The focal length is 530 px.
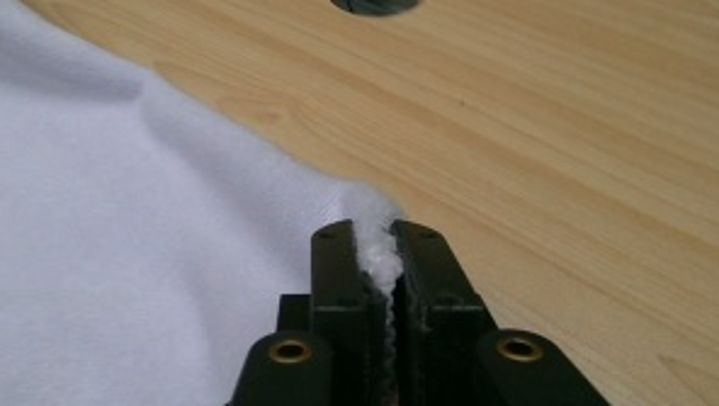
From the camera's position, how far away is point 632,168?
19.7 centimetres

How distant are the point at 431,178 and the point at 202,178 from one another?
0.266 ft

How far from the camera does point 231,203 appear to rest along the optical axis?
173 mm

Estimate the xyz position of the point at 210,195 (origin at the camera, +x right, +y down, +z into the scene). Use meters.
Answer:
(-0.051, -0.002, 0.179)

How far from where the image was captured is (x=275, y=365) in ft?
0.22

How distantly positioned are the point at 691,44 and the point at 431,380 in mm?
226

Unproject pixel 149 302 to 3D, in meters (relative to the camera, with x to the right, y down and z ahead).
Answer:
(-0.066, 0.031, 0.161)

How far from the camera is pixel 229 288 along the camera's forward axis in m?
0.16

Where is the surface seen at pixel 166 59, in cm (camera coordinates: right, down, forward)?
(-8.5, -6.3, 23.1)

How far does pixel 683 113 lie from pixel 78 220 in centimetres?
23.0

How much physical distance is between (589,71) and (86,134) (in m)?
0.20

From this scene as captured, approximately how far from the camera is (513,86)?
22.1 centimetres

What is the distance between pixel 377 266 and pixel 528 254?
9.7cm

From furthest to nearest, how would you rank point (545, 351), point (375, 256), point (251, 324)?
point (251, 324), point (375, 256), point (545, 351)

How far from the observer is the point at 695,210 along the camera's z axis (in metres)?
0.19

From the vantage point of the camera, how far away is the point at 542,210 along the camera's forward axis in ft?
0.61

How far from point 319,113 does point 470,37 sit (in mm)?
79

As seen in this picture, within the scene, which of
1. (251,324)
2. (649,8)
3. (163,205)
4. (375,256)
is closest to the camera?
(375,256)

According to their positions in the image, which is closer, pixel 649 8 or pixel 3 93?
pixel 3 93

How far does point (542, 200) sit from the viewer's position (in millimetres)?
188

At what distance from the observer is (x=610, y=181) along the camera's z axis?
0.19 metres

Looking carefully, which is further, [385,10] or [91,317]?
[385,10]

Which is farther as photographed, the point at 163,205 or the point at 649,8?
the point at 649,8
